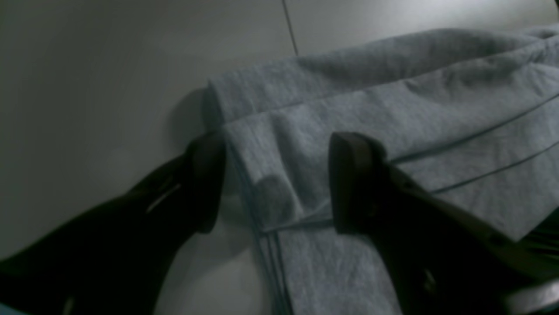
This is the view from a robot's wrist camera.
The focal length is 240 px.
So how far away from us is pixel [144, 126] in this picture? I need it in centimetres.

14 centimetres or so.

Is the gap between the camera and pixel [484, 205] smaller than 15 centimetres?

no

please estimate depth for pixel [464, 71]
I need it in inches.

Pixel [464, 71] sits about 7 inches away.

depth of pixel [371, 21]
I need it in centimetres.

Around 18 centimetres.

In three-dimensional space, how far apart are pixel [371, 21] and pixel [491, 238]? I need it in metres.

Best guess: 0.18 metres.

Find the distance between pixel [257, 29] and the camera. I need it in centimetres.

I'd say 15 centimetres.

